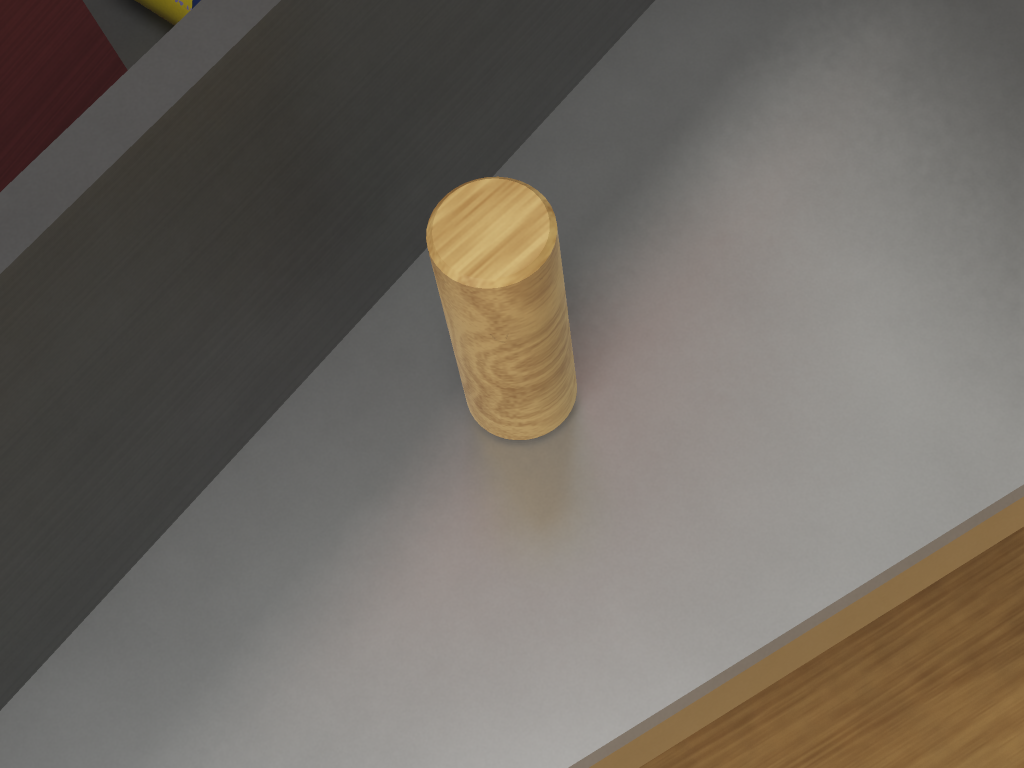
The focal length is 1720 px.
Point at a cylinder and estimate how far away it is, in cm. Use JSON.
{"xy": [505, 304], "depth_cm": 36.4}
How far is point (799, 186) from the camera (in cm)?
45.2
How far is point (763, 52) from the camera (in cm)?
47.2
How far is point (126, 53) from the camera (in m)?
0.489
